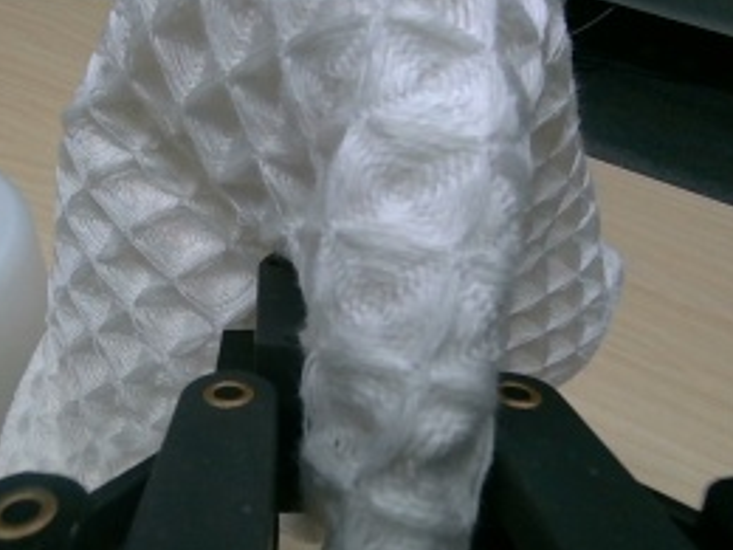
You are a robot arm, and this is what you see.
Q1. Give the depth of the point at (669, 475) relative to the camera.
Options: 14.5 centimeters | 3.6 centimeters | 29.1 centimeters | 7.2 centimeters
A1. 29.1 centimeters

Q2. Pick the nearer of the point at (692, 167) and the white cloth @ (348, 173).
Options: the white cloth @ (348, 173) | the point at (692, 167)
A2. the white cloth @ (348, 173)

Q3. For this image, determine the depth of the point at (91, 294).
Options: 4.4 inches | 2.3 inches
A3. 4.4 inches

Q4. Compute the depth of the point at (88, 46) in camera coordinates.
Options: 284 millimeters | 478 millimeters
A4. 478 millimeters

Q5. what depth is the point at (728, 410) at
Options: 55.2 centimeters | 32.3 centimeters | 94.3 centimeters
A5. 32.3 centimeters

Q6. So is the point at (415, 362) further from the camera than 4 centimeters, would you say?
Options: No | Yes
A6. Yes

